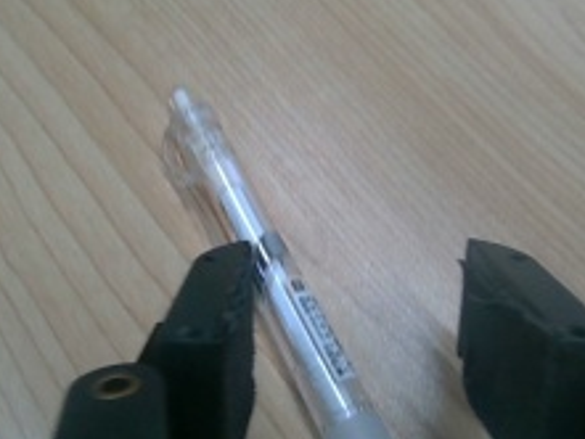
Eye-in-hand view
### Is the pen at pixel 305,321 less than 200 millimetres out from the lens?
Yep.

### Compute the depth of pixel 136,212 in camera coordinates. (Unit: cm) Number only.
15

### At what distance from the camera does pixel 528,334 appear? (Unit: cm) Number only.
7

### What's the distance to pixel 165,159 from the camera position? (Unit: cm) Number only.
15

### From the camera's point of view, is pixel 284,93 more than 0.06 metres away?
Yep.

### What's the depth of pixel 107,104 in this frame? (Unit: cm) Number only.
17

